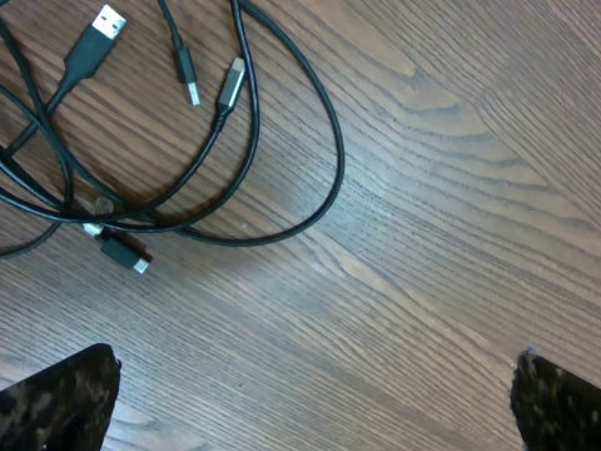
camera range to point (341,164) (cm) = 25.7
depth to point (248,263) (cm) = 26.0
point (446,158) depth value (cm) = 26.9
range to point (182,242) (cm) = 25.2
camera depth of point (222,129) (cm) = 24.4
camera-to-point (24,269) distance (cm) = 24.1
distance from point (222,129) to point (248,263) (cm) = 8.4
